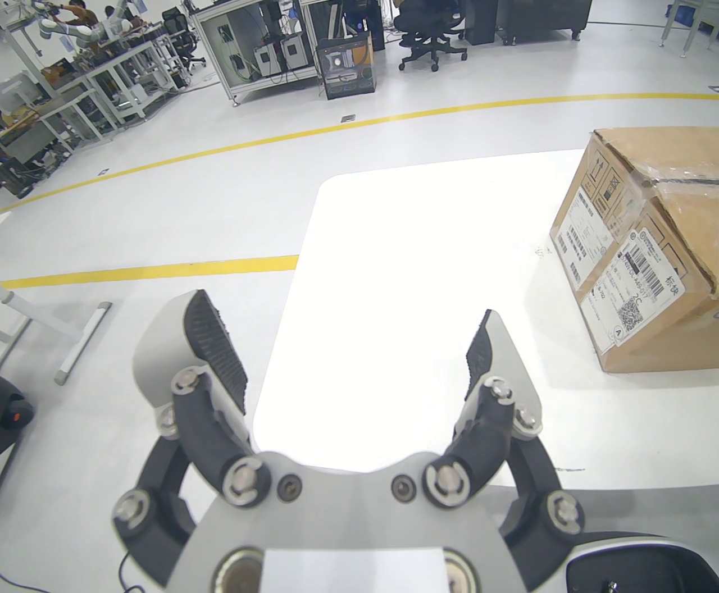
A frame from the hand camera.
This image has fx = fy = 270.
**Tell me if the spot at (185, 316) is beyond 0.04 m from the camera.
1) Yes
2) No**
1

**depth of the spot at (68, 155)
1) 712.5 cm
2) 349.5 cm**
2

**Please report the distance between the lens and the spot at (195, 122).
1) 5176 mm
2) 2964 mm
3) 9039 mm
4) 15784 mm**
2

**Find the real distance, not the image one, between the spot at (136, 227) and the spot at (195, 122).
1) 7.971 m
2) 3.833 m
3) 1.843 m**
3

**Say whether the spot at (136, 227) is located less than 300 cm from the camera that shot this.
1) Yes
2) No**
1

